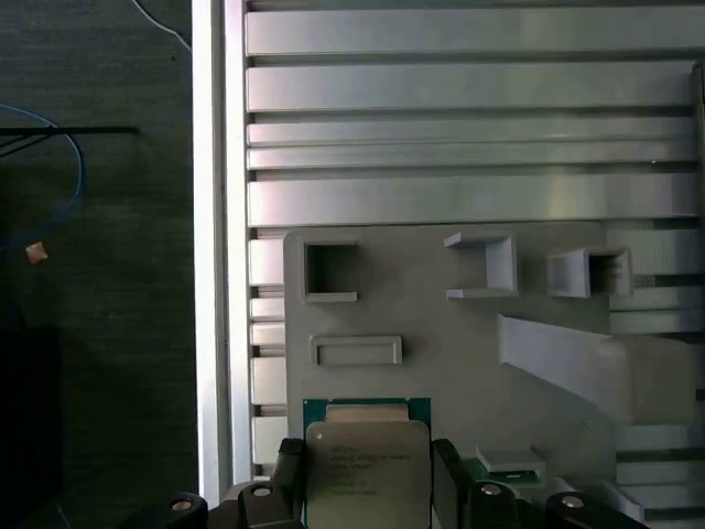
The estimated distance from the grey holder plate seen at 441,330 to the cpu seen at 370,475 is 15.8 cm.
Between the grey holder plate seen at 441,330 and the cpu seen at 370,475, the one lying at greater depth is the grey holder plate.
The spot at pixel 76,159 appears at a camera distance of 114.4 cm.
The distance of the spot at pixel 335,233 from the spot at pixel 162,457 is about 108.3 cm.
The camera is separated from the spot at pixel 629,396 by 15.1 cm.
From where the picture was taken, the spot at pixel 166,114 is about 114.6 cm away.
